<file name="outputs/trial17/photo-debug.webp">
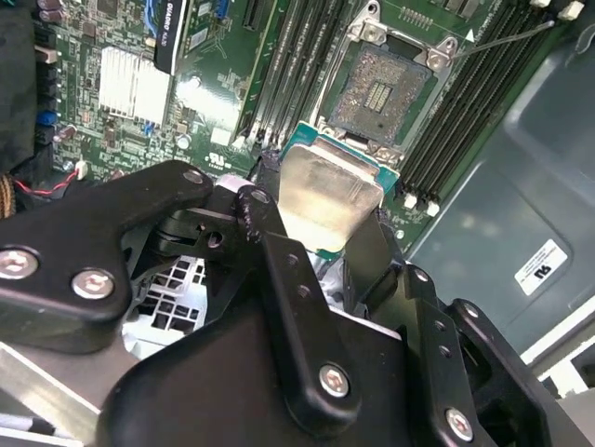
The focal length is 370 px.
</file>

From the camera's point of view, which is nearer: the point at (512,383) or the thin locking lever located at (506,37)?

point at (512,383)

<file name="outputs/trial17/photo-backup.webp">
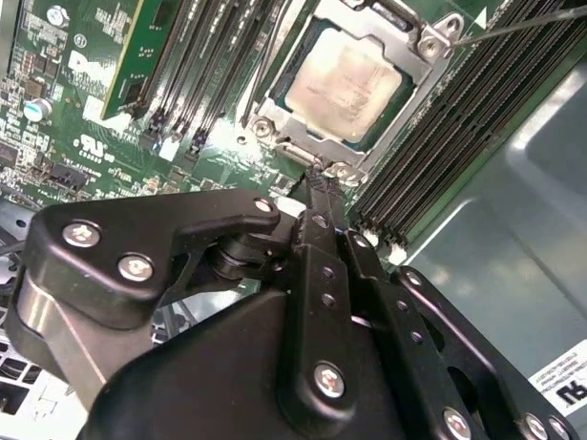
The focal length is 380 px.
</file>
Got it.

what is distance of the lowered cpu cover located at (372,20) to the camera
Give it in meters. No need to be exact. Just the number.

0.16

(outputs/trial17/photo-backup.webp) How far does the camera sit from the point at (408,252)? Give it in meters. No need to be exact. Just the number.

0.23

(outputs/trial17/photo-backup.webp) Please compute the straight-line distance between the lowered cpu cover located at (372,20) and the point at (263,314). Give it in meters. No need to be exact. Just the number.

0.14

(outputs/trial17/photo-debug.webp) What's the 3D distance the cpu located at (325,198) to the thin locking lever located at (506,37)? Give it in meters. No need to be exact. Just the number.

0.18

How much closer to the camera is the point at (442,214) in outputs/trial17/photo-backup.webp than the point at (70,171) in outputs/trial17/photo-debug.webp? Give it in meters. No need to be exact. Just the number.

0.08

